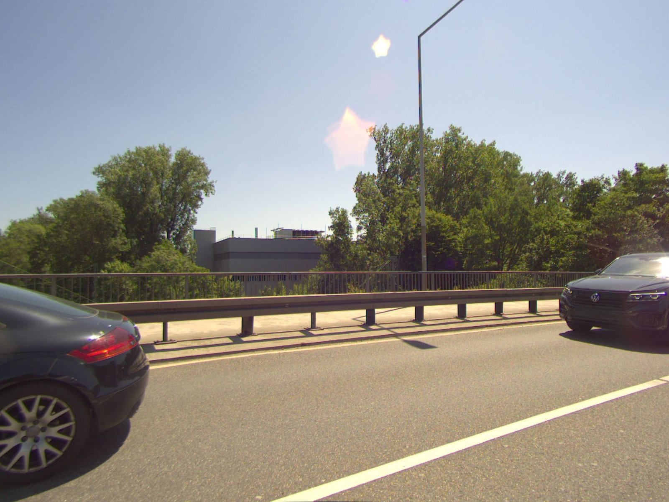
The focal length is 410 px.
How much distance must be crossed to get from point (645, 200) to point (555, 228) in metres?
8.45

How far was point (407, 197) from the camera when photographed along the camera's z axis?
46.3 m

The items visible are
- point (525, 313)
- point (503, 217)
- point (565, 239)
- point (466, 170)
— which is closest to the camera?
point (525, 313)

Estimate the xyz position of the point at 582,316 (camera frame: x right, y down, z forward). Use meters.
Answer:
(5.10, 1.30, 8.46)

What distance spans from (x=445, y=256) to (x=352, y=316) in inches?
1577

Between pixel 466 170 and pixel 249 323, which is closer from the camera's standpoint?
pixel 249 323

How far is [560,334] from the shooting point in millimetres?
8016

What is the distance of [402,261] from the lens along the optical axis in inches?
1895

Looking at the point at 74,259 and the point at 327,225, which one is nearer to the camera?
the point at 327,225

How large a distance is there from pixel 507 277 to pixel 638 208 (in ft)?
36.8

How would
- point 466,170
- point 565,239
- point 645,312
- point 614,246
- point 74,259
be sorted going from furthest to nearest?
1. point 74,259
2. point 466,170
3. point 565,239
4. point 614,246
5. point 645,312

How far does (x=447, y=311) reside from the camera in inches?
404

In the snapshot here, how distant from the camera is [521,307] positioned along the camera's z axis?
11.4 m

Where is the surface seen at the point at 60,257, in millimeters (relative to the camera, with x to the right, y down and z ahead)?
(-51265, 1218, 76942)

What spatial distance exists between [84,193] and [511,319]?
256ft

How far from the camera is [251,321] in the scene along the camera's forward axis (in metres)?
8.35

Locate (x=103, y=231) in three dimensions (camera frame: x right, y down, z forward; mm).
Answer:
(-42294, -3403, 75388)

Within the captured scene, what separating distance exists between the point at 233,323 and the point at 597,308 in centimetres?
718

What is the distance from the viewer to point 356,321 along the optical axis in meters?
8.50

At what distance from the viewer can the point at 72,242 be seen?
74.2m

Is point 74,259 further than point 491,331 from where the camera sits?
Yes

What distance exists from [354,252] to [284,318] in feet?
119

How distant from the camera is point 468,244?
1727 inches
